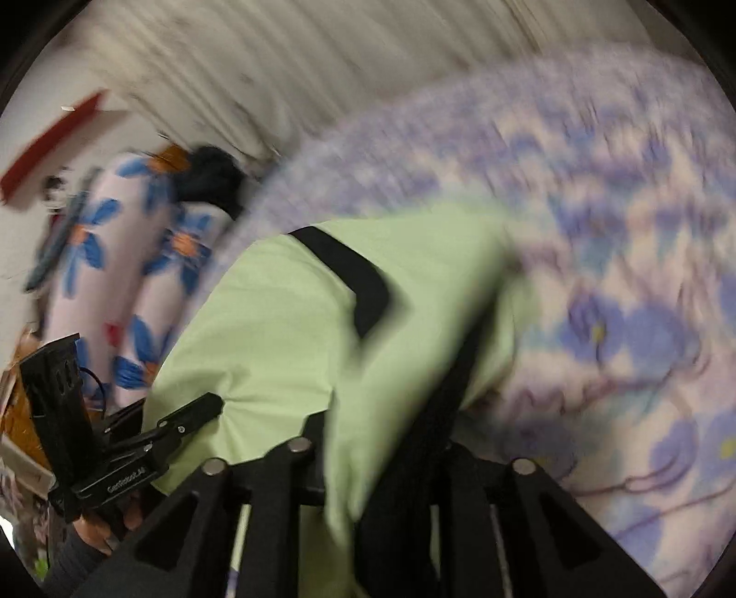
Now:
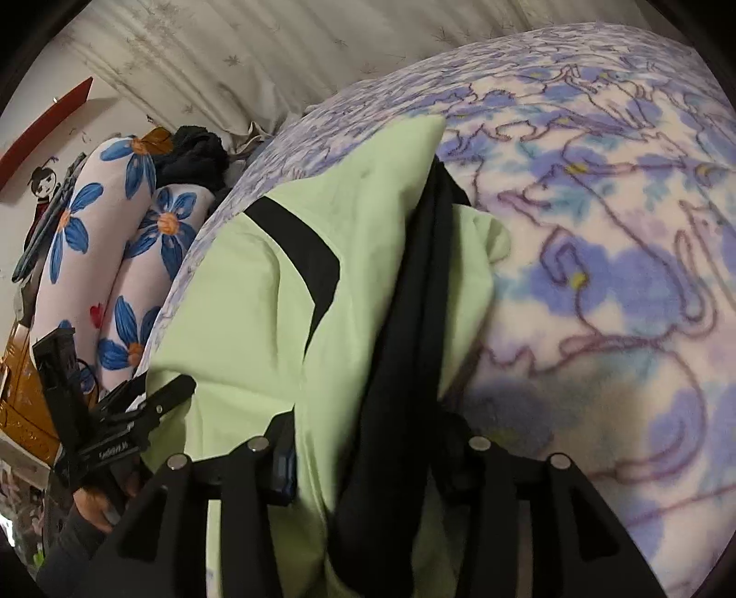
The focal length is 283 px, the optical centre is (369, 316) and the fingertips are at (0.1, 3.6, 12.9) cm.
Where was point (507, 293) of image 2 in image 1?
[541, 345]
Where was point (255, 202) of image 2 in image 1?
[299, 229]
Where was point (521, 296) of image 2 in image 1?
[553, 347]
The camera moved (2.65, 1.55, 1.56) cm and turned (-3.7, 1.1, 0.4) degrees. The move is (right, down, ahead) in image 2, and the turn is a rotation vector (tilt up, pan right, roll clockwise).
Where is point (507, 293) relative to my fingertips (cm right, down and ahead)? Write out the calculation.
In image 1: (541, 345)
Lens distortion: too large to triangulate
Estimated depth ≈ 11.5 cm
Right of the camera ≈ 6.2 cm
Down from the camera ≈ -1.0 cm
Offset = (right, down, depth) - fingertips = (6.2, -1.0, 11.5) - (0.1, 3.6, 12.9) = (6.1, -4.6, -1.4) cm
Between the fingers? no
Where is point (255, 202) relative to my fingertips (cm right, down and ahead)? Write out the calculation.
In image 1: (299, 229)
Lens distortion: too large to triangulate
Estimated depth ≈ 24.8 cm
Right of the camera ≈ -11.3 cm
Down from the camera ≈ -11.3 cm
Offset = (right, down, depth) - fingertips = (-11.3, -11.3, 24.8) - (0.1, 3.6, 12.9) = (-11.4, -14.9, 11.9) cm
Between the fingers? no
